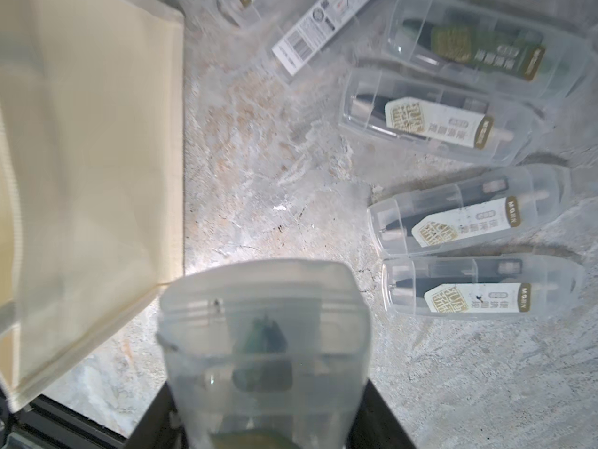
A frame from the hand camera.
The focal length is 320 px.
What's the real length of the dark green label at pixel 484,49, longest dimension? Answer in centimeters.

It comes to about 7.8cm.

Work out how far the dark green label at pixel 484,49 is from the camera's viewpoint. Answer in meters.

Close to 0.231m.

